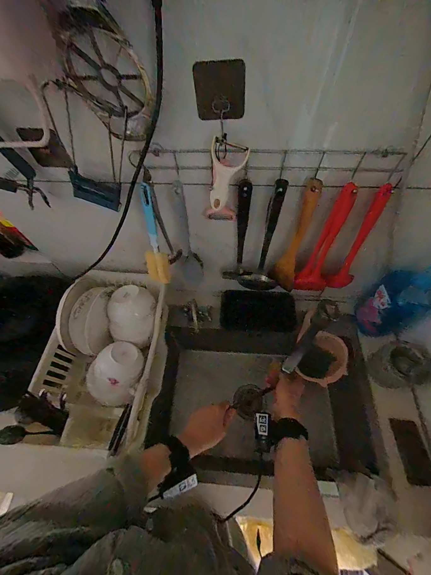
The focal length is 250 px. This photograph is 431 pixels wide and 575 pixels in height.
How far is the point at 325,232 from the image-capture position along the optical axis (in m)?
0.492

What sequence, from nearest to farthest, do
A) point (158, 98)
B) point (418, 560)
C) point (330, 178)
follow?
point (158, 98) < point (330, 178) < point (418, 560)

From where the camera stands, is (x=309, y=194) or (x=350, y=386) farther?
(x=350, y=386)

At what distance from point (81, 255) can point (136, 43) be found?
0.625 m

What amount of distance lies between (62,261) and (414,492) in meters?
1.051

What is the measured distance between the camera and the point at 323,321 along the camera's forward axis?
73.6cm

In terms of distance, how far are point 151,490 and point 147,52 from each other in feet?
2.033

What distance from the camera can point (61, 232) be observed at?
25.75 inches

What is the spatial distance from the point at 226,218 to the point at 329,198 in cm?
19.1

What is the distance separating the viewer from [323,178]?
0.418 meters

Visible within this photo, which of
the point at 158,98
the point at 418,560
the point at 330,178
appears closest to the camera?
the point at 158,98

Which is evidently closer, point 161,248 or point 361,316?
point 161,248

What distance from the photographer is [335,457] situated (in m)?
0.630

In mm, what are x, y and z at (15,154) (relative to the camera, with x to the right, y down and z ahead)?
(-329, -218, 407)

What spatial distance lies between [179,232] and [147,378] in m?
0.352

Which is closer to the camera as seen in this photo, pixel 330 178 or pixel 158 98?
pixel 158 98

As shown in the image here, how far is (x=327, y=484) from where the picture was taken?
0.598 metres

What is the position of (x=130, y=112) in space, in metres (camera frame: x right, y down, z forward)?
(-0.119, -0.246, 0.349)

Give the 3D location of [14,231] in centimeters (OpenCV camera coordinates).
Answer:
(-52.6, -14.7, 65.0)

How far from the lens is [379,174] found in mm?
403

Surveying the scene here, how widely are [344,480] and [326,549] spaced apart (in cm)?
31.3

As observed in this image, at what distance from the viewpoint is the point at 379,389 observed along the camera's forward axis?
2.136ft

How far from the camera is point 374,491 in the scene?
0.559m
